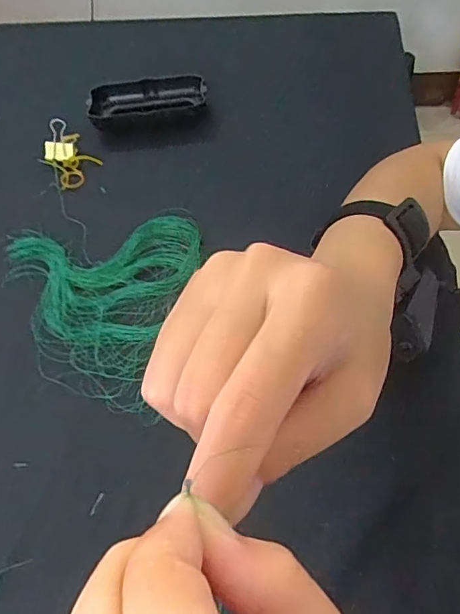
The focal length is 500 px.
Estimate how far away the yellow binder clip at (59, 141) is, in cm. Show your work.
Opposite edges: (60, 119), (60, 162)
Physical size: about 4.1 cm
Apparent size = 162 - 119 = 43 px
Depth = focal length * physical size / apparent size = 500 * 4.1 / 43 = 47.7 cm
